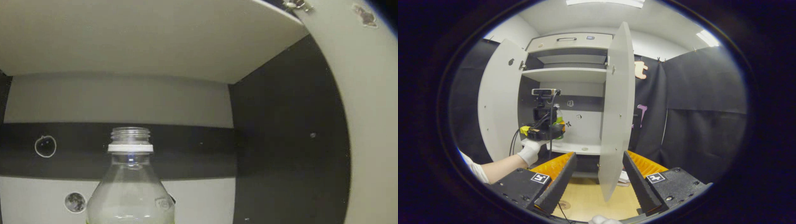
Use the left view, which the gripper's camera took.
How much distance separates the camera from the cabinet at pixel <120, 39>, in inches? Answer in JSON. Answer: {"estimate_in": 10.5}
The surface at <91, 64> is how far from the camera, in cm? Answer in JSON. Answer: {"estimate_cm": 31.7}
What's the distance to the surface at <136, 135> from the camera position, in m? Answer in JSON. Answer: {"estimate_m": 0.117}
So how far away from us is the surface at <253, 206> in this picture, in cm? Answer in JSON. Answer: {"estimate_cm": 33.9}
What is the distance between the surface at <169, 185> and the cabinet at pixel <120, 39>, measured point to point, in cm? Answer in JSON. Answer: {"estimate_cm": 29.5}
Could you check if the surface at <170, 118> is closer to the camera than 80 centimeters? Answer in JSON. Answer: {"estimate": true}
